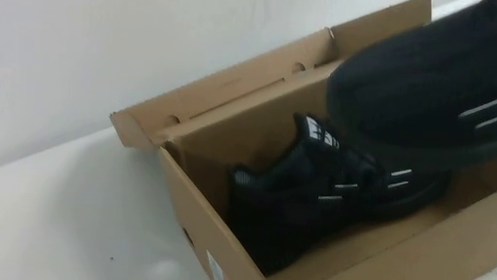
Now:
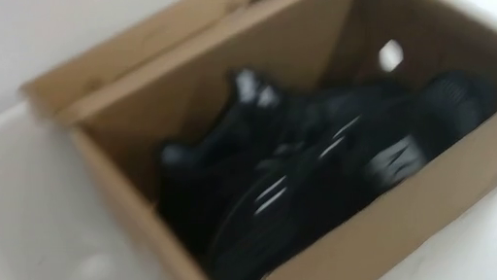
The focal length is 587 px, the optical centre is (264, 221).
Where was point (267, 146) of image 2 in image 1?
[326, 180]
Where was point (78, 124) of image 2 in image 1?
[164, 145]
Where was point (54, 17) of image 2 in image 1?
[149, 57]
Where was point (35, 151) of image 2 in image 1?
[118, 169]
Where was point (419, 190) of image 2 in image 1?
[460, 228]
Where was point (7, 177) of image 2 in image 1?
[91, 189]
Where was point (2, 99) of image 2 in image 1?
[93, 123]
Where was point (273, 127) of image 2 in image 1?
[333, 165]
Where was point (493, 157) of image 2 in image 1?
out of view
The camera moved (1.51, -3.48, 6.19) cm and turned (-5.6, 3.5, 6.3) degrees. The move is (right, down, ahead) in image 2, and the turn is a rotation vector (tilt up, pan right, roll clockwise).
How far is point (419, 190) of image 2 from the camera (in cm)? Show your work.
Same point in image 1: (460, 228)
Lens distortion: small
Without the rotation = (460, 228) rotated by (5.6, -3.5, -6.3) degrees = (418, 152)
Disparity in y = 152 − 190 = -38 px
Pixels from centre = 152 − 221 = -69 px
Depth = (focal length × move down − pixels from centre × move ahead) ÷ disparity = (587 × (-3.48) − (-69) × 6.19) ÷ (-38) = (-2042.76 − (-427.11)) ÷ (-38) = -1615.65 ÷ (-38) = 42.5 cm
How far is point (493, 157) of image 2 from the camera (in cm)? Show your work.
Same point in image 1: out of view, so can't triangulate
Estimated depth ≈ 48.3 cm
